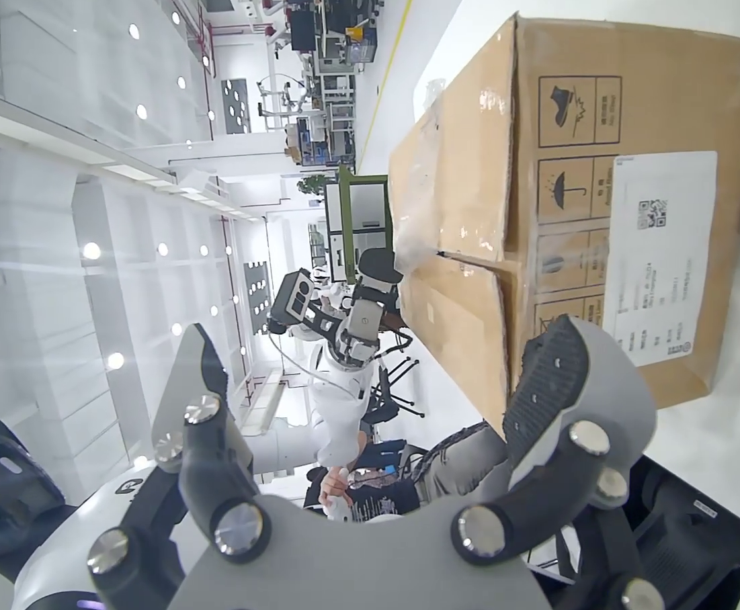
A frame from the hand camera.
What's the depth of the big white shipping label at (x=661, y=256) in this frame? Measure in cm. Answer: 18.2
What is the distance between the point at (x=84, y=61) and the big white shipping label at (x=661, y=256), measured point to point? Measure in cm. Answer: 655.5
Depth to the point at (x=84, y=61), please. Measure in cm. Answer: 409.3
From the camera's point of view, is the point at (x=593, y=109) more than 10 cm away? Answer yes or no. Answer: Yes
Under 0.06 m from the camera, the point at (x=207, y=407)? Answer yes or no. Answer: No
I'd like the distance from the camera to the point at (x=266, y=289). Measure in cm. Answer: 722.2
